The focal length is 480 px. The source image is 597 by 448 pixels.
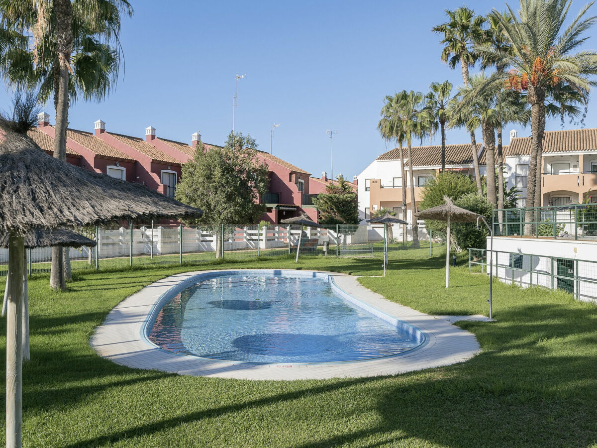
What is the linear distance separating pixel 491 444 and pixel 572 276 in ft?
38.2

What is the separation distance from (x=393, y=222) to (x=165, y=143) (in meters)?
21.5

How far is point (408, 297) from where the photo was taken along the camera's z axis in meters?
13.0

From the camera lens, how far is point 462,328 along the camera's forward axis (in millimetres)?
9297

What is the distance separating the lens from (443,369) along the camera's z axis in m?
6.59

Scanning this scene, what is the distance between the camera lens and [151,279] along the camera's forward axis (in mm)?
17344

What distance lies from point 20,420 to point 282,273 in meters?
17.1

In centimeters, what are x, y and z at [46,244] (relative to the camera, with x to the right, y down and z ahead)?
(-394, 32, 742)

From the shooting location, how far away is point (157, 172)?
117 ft

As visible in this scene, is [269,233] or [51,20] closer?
[51,20]

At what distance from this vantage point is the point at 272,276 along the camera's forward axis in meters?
20.9

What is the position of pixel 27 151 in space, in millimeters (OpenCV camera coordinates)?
(-2497, -672, 4387)

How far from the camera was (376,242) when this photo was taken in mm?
39031

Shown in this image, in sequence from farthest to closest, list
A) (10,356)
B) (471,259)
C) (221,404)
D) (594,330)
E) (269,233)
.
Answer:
1. (269,233)
2. (471,259)
3. (594,330)
4. (221,404)
5. (10,356)

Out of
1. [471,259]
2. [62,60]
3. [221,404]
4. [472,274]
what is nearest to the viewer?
[221,404]

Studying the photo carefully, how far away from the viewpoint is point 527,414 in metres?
4.98

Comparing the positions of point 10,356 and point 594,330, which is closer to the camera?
point 10,356

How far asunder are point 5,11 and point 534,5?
1851 cm

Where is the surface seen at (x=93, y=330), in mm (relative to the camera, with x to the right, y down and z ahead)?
(-3859, 2002, 8969)

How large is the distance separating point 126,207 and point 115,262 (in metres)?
18.3

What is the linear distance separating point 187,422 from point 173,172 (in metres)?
33.8

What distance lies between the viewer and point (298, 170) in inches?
1778

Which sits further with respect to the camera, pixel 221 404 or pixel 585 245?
pixel 585 245
